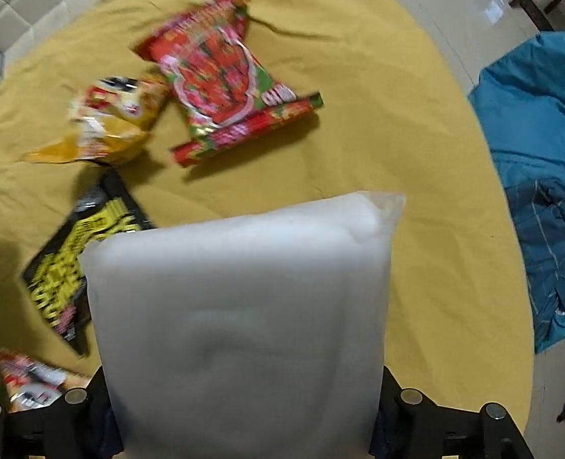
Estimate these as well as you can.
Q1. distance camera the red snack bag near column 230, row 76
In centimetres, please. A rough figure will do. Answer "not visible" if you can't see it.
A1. 15 cm

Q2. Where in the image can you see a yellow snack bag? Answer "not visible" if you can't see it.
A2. column 108, row 121

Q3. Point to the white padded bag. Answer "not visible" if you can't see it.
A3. column 244, row 339

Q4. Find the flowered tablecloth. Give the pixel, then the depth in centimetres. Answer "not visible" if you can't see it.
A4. not visible

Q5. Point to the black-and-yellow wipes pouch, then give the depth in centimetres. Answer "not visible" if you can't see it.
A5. column 73, row 265, 17 cm

